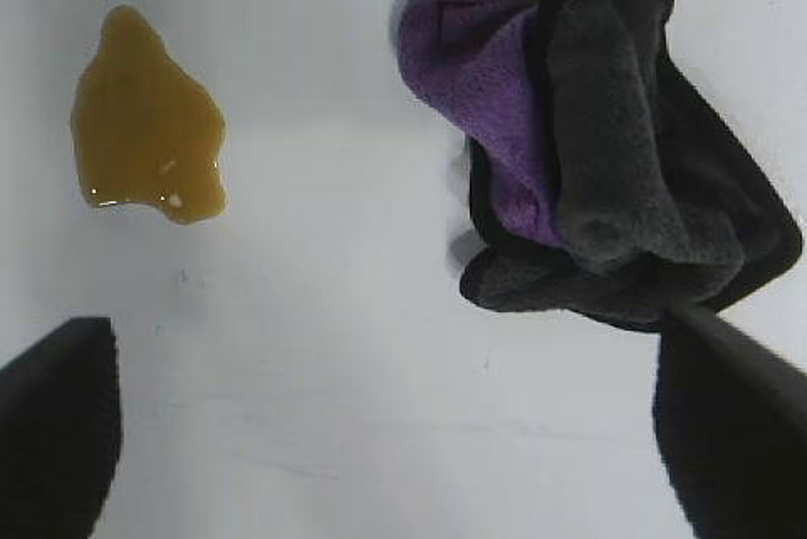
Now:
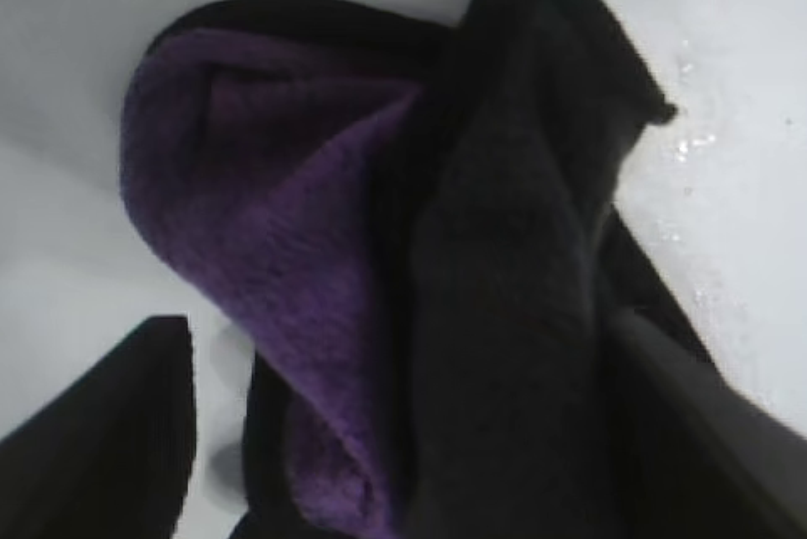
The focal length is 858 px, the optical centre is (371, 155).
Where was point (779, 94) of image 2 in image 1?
out of view
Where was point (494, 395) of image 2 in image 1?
[590, 115]
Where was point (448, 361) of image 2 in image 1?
[568, 108]
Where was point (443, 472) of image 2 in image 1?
[568, 156]
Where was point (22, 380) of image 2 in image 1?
[345, 197]
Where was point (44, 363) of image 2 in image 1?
[356, 186]
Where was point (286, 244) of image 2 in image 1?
[484, 74]
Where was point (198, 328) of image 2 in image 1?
[439, 159]
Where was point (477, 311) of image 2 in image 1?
[580, 81]
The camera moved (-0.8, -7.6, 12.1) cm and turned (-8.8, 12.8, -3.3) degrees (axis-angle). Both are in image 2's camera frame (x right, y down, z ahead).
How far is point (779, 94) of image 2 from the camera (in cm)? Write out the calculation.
In image 1: out of view, so can't triangulate
Depth by eye ~ 14.7 cm
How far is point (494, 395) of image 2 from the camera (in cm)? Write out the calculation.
In image 1: (590, 115)
Lens distortion: small
With the camera's turn undone = (590, 115) rotated by (8.8, -12.8, 3.3) degrees = (401, -9)
Disparity in y = -9 - 395 = -404 px
Pixels from centre = -9 - 155 = -164 px
Depth = (focal length * move down - pixels from centre * move ahead) / disparity = (858 * (-7.6) - (-164) * 12.1) / (-404) = (-6520.8 - (-1984.4)) / (-404) = -4536.4 / (-404) = 11.2 cm
